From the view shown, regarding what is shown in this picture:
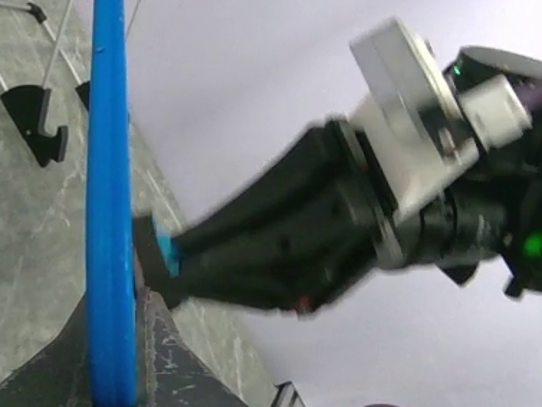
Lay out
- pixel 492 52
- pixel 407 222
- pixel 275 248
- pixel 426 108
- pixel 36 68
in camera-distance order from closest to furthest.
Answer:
pixel 426 108, pixel 275 248, pixel 407 222, pixel 492 52, pixel 36 68

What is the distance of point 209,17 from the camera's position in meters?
0.769

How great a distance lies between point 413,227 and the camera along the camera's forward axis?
13.28 inches

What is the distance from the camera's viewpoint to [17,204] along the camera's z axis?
0.452 metres

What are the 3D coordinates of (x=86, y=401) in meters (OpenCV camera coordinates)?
(-0.024, 0.026, 0.077)

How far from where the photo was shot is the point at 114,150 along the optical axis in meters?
0.096

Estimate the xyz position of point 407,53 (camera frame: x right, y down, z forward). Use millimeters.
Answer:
(53, -60, 267)

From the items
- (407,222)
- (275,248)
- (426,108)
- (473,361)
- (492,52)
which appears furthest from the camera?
(473,361)

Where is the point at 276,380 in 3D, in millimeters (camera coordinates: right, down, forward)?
(5, 224, 790)

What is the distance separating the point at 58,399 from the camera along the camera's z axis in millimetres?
77

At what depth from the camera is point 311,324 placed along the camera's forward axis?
799mm

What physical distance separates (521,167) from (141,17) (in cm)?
56.5

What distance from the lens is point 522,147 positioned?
350 millimetres

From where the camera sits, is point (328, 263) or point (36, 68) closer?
point (328, 263)

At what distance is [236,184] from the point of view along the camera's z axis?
2.592ft

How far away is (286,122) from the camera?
2.519 ft

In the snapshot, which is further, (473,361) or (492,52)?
(473,361)

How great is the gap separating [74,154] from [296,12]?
1.070 feet

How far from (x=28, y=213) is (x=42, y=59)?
21.7 cm

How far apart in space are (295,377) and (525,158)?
1.742 feet

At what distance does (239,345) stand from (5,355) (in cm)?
38.8

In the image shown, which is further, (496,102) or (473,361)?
(473,361)

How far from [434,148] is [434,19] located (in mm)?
494
